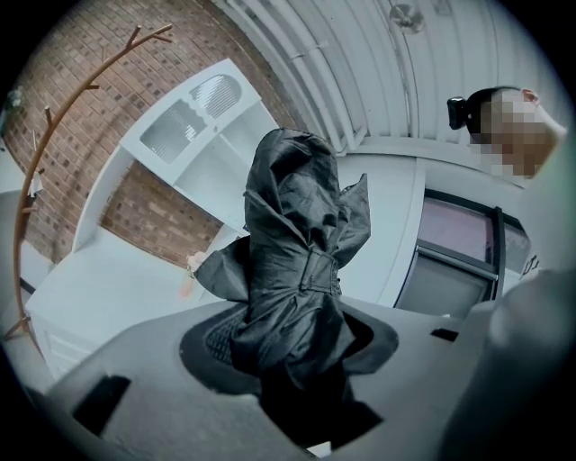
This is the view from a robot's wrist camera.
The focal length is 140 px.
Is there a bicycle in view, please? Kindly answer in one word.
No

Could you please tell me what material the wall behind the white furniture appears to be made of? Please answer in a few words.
Brown brick

how far apart the spot at (231,211) and the strapped black fabric at (297,261)
A rough figure will do.
879 millimetres

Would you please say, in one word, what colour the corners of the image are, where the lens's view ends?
Black

what is distance of the spot at (400,202) to the camera
A rough figure will do.
913 millimetres

